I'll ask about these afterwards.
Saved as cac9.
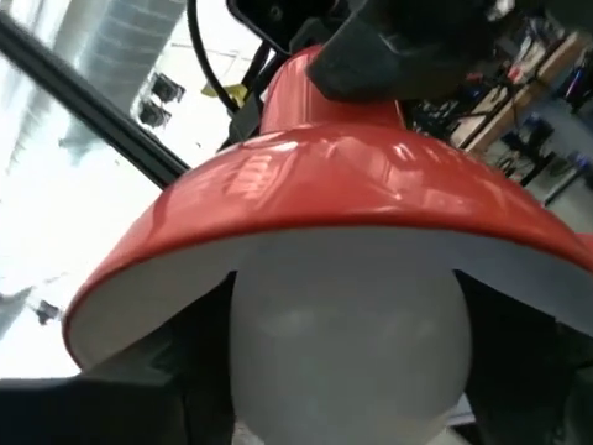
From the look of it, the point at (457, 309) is 0.085 meters from the camera.
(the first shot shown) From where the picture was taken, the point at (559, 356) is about 0.063 meters away.
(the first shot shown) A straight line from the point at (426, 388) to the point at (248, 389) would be 0.036 meters long.
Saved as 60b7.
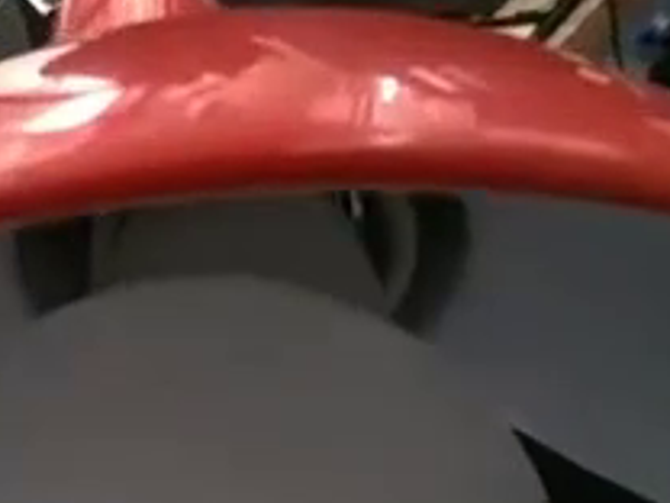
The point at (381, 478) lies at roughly 0.075 meters from the camera.
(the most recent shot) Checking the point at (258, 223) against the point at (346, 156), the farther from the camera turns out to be the point at (258, 223).
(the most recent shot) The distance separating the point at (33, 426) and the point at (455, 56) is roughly 0.040 meters.
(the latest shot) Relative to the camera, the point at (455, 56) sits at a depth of 0.076 meters.
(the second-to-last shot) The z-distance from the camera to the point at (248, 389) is 0.081 meters.
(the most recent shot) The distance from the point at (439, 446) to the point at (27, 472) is 0.030 meters.
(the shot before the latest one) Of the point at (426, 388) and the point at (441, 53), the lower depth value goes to the point at (426, 388).
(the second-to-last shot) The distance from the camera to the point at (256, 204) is 0.068 meters.
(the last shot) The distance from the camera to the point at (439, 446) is 0.079 meters.
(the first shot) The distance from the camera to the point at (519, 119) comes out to 1.580 meters.
